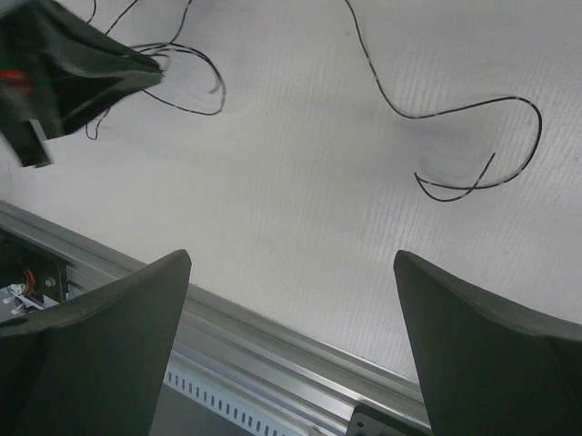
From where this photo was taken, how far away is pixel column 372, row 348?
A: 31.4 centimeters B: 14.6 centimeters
A

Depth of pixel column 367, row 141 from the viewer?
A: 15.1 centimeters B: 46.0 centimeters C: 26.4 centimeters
C

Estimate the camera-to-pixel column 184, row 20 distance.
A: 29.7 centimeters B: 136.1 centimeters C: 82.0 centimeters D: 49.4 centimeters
A

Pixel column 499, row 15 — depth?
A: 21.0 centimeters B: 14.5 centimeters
A

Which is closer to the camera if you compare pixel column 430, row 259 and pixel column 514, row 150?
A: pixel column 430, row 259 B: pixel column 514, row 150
B

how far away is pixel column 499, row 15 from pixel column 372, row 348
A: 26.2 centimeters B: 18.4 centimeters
A

